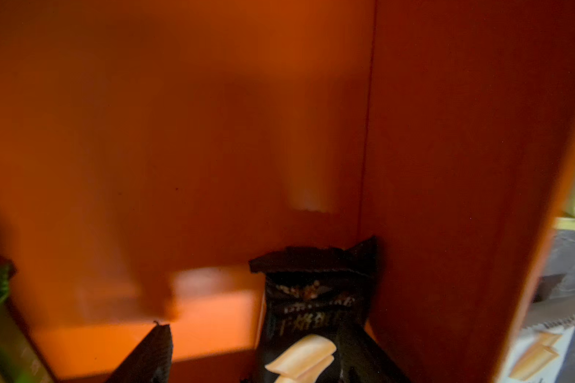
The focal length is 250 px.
the black cookie packet at (302, 321) alignment move from the gripper axis: 1.7 cm right, 0.9 cm up.
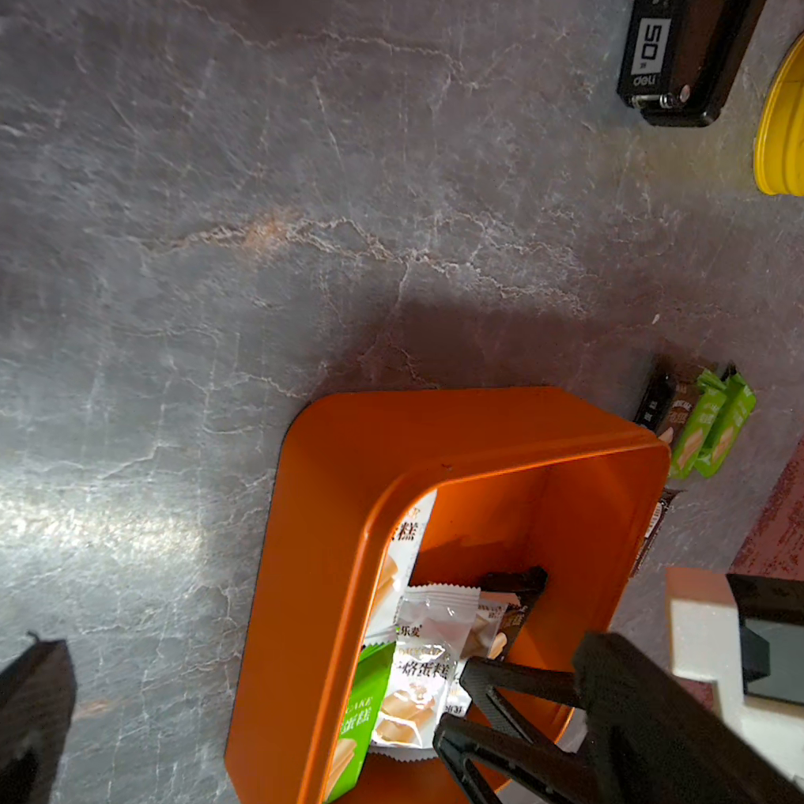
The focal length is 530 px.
the black stapler at (700, 5) alignment move from the gripper axis: 14.7 cm right, 11.1 cm up.
